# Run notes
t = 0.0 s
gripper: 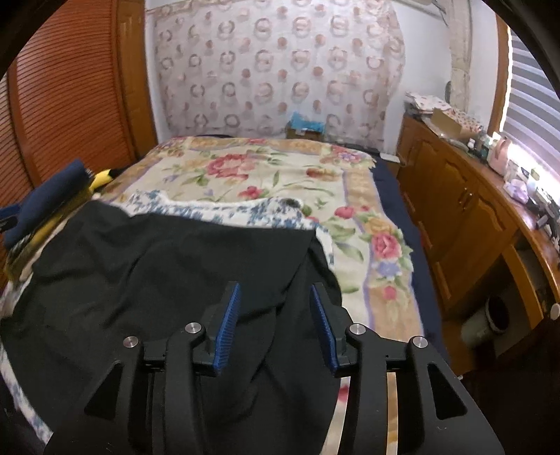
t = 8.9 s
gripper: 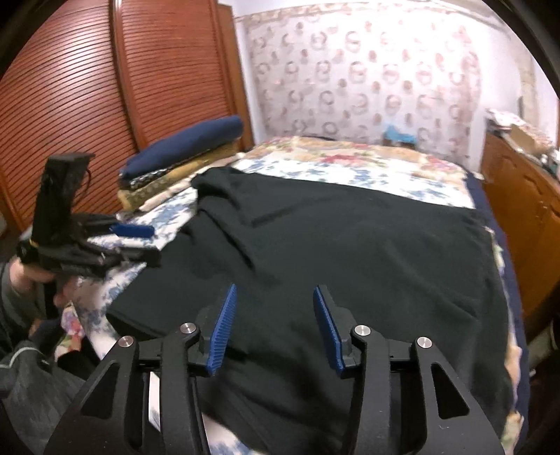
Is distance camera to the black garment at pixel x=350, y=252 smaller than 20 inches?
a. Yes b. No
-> a
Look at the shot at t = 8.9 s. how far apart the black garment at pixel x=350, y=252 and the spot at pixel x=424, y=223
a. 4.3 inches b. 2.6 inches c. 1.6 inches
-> a
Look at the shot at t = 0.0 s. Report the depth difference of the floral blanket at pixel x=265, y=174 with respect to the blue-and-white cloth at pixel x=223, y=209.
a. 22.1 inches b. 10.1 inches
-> b
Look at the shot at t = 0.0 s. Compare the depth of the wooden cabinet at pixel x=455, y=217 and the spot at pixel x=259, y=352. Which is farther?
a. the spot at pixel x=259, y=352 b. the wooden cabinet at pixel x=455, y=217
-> b
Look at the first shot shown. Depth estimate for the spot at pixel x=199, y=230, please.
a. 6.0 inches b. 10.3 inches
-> b
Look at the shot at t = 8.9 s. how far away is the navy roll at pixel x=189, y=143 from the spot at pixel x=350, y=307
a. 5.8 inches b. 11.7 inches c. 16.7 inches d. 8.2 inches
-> c
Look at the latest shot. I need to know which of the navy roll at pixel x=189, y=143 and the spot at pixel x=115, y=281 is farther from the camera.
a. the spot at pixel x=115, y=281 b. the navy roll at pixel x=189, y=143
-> b
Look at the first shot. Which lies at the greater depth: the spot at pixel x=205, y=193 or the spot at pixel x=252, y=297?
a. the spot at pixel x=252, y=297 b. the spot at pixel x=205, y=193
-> b
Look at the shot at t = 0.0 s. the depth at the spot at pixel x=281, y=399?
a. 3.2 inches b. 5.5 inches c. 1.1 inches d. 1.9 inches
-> b
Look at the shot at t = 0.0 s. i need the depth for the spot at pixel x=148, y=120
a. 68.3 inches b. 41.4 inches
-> a
